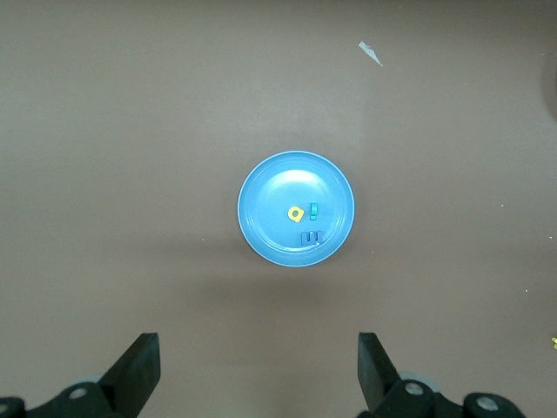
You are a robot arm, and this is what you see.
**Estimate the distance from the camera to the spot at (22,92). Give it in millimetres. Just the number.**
564

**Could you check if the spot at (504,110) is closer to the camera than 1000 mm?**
yes

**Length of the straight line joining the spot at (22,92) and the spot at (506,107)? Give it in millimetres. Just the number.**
827

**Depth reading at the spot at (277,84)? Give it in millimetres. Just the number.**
569

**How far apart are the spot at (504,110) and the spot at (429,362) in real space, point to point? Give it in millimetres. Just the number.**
474

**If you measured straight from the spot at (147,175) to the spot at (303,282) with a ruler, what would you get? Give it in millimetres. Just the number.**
333

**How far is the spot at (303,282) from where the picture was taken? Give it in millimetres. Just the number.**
608

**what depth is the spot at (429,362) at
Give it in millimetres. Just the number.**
628

